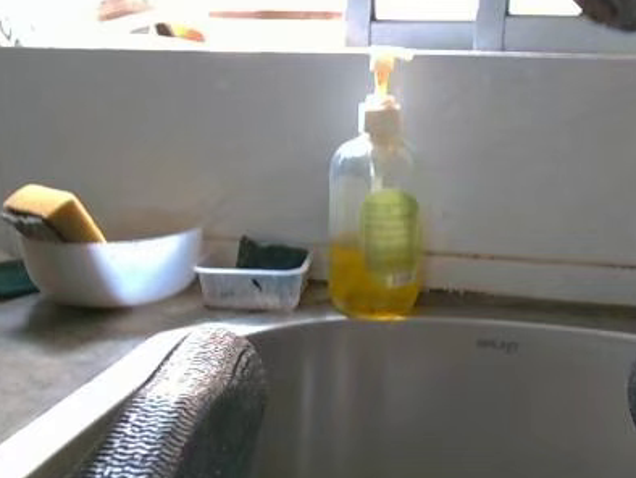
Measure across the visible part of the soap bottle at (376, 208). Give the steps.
Physical span ~ 19.2 cm
Edge pixels: (376, 54), (376, 318)
Span in the image = 318 - 54 = 264 px
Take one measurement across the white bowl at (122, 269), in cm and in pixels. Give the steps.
Physical span ~ 11.9 cm
Edge pixels: (29, 273), (194, 266)
Span in the image = sqrt((194 - 29)**2 + (273 - 266)**2) = 165 px
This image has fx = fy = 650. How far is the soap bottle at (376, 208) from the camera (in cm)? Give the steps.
Distance = focal length * physical span / span in the image = 650 * 19.2 / 264 = 47.3 cm
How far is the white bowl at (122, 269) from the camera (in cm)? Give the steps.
Distance = focal length * physical span / span in the image = 650 * 11.9 / 165 = 46.9 cm
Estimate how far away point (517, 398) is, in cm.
49.6
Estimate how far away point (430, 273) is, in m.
0.55
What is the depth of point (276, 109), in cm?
53.0
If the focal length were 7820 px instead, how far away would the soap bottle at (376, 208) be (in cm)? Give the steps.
Distance = focal length * physical span / span in the image = 7820 * 19.2 / 264 = 568.7 cm
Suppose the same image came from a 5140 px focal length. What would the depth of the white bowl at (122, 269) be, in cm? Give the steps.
Distance = focal length * physical span / span in the image = 5140 * 11.9 / 165 = 370.7 cm
